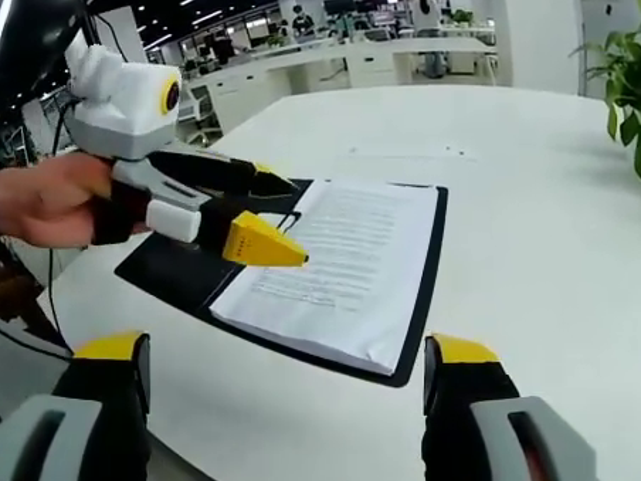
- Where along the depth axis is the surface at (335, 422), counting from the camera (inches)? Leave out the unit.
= 8.8
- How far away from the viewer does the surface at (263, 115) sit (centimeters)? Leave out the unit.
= 101.7
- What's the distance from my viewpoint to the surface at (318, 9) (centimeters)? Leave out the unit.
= 471.9
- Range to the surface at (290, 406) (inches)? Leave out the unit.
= 9.5
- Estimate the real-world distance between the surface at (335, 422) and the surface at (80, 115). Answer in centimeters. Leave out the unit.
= 30.9
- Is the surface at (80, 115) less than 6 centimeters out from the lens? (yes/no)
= No.
